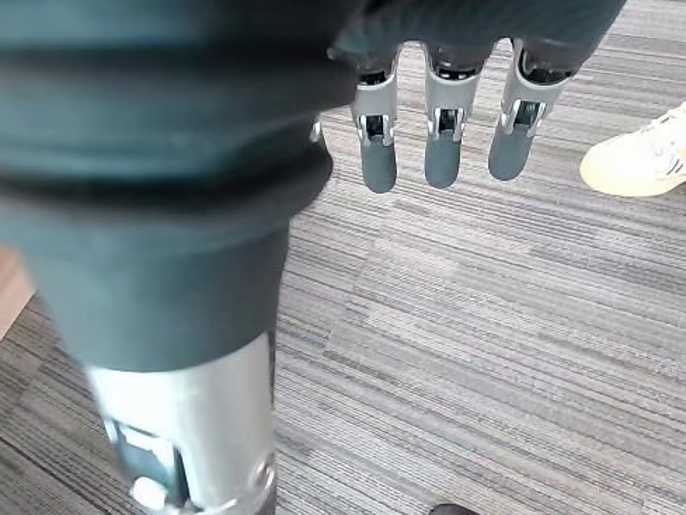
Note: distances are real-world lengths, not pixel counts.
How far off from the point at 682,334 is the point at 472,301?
243 mm

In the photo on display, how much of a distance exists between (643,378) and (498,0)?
1.846 feet

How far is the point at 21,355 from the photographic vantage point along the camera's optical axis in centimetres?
75.2

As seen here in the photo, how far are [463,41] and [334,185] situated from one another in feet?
2.143

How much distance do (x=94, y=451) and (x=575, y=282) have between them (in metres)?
0.716

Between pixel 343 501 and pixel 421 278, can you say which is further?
pixel 421 278

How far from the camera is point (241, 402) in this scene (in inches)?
2.78

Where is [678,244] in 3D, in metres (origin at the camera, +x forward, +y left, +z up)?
(0.551, -0.421, 0.015)

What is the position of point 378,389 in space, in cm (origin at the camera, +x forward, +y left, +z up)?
(57.4, -4.7, -17.6)

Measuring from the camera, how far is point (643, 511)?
0.443m

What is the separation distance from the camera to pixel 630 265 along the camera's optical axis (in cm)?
55.5

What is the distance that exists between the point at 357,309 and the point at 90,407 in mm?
437

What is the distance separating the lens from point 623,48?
0.700 metres

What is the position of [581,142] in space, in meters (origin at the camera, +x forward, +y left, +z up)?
(0.648, -0.342, 0.163)

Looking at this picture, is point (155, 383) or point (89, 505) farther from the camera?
point (89, 505)

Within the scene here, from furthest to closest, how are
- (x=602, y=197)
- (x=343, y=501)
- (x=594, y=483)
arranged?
(x=602, y=197)
(x=343, y=501)
(x=594, y=483)

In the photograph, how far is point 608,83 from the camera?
0.680m

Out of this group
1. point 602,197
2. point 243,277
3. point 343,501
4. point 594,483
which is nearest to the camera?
point 243,277

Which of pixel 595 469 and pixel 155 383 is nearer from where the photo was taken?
pixel 155 383

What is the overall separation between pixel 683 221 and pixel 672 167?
5.48 inches

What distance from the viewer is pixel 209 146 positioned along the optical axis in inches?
2.08

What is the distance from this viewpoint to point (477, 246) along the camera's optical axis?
0.623m

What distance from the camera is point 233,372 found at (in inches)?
2.68
